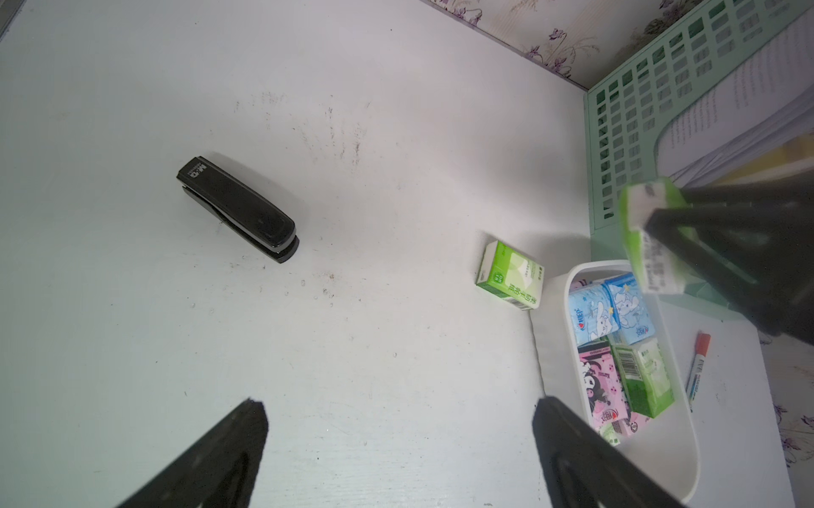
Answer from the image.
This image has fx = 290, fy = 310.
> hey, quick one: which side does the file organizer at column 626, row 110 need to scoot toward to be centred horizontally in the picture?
left
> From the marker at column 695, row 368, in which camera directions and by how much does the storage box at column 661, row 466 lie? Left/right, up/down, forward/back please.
left by 153 mm, down by 70 mm, back by 107 mm
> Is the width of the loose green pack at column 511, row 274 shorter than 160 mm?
yes
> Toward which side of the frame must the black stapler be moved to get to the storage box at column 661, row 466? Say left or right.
right
